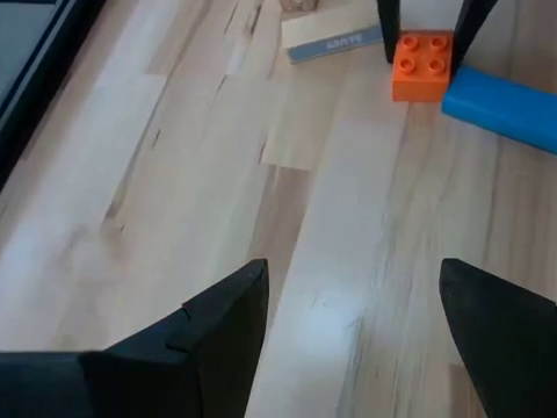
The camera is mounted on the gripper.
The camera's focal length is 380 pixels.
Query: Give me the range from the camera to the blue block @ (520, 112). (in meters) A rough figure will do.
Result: About 0.20 meters
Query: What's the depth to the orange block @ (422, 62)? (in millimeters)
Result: About 214 millimeters
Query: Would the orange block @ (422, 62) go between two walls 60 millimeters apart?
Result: Yes
